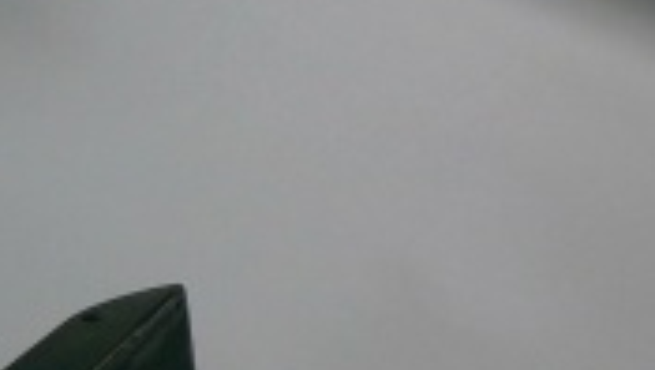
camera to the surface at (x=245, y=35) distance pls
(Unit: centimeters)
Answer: 25.8
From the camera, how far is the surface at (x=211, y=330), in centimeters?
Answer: 19.6
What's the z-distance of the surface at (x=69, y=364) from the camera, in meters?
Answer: 0.078
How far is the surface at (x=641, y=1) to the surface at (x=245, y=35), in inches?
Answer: 4.6
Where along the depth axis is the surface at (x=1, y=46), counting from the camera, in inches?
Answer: 11.4
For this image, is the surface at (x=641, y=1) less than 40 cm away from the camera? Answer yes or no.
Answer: Yes.
